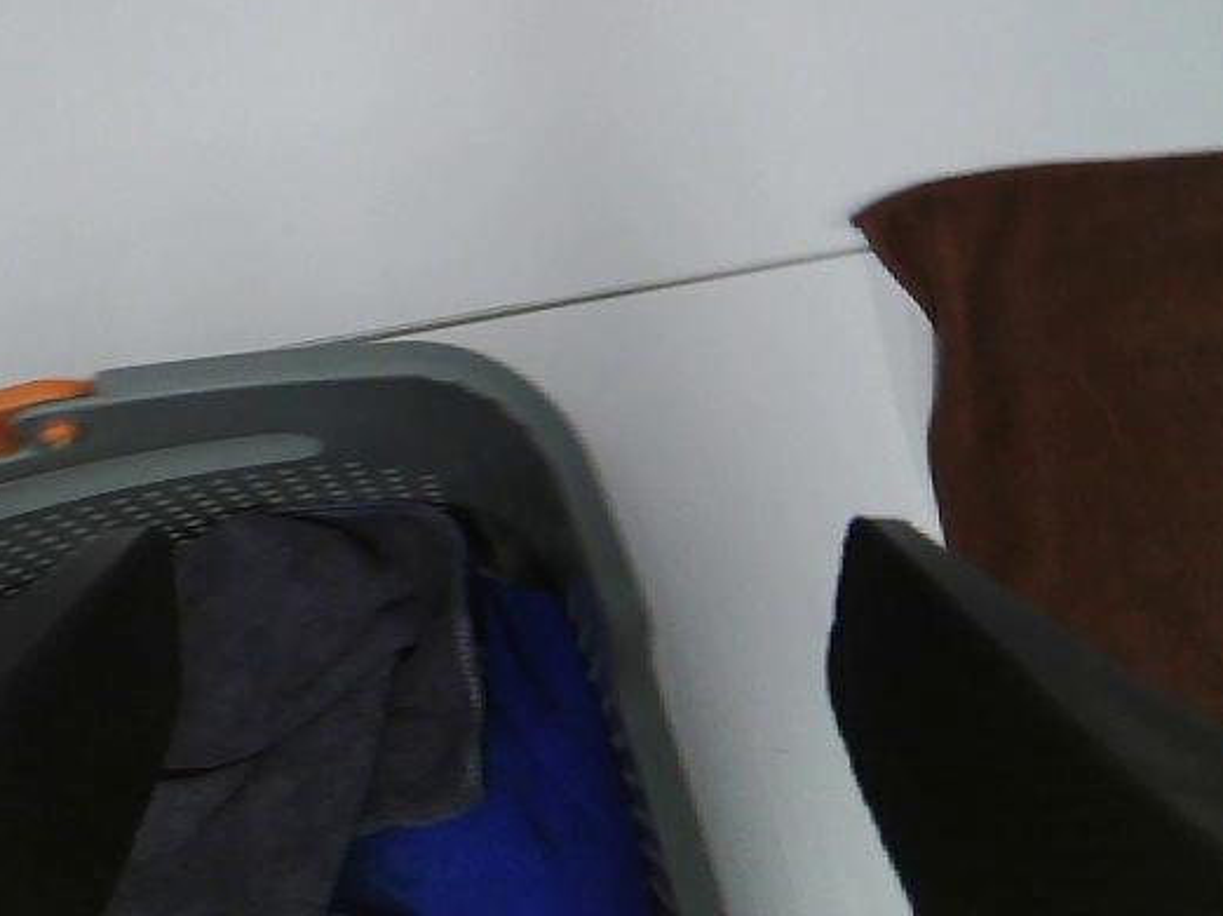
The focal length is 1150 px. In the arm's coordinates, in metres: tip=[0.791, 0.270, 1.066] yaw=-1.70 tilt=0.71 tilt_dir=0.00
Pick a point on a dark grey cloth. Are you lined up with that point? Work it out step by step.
Dark grey cloth: at (299, 661)
Where the gripper would land if it went straight down: (576, 680)
Gap right in the picture ≈ -0.089 m
Gap up in the picture ≈ 0.006 m
Picture right, in the arm's axes = (cos(yaw), sin(yaw)) = (cos(-1.70), sin(-1.70)) = (-0.129, -0.992)
Picture up, in the arm's axes = (-sin(yaw), cos(yaw)) = (0.992, -0.129)
Move = gap right × picture right + gap up × picture up = -0.089 × (-0.129, -0.992) + 0.006 × (0.992, -0.129) = (0.017, 0.088) m
Goal = tip + move = (0.791, 0.270) + (0.017, 0.088) = (0.808, 0.358) m
Distance to move = √(0.017² + 0.088²) = 0.090 m
Lined up (within 0.02 m)? 0.090 ≥ 0.02, so no
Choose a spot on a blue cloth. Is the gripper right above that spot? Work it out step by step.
Blue cloth: at (508, 778)
Where the gripper would land if it went straight down: (576, 680)
Gap right in the picture ≈ -0.022 m
Gap up in the picture ≈ -0.030 m
Picture right, in the arm's axes = (cos(yaw), sin(yaw)) = (cos(-1.70), sin(-1.70)) = (-0.129, -0.992)
Picture up, in the arm's axes = (-sin(yaw), cos(yaw)) = (0.992, -0.129)
Move = gap right × picture right + gap up × picture up = -0.022 × (-0.129, -0.992) + (-0.030) × (0.992, -0.129) = (-0.027, 0.026) m
Goal = tip + move = (0.791, 0.270) + (-0.027, 0.026) = (0.764, 0.296) m
Distance to move = √((-0.027)² + 0.026²) = 0.037 m
Lined up (within 0.02 m)? 0.037 ≥ 0.02, so no
